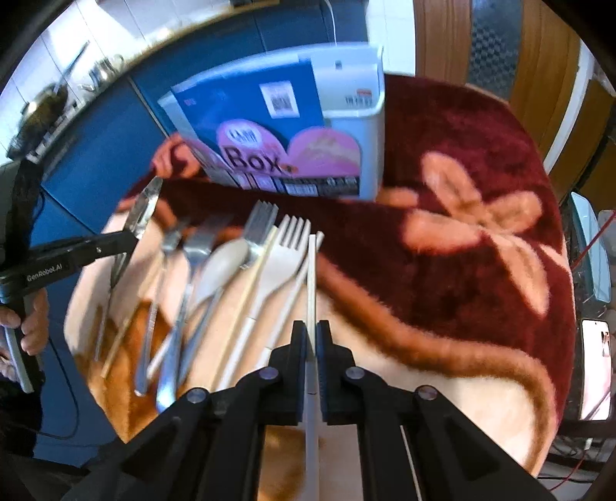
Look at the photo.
From where this photo was taken, how far away is point (155, 335) (centimetres)?
16.6 cm.
In this picture, how far from the camera is point (412, 283) (centimetres)?
14.4 cm.
Depth of point (462, 366) from the viewer (centimetres)?
11.3 cm.
Out of point (220, 106) and point (160, 261), which is closer in?
Point (220, 106).
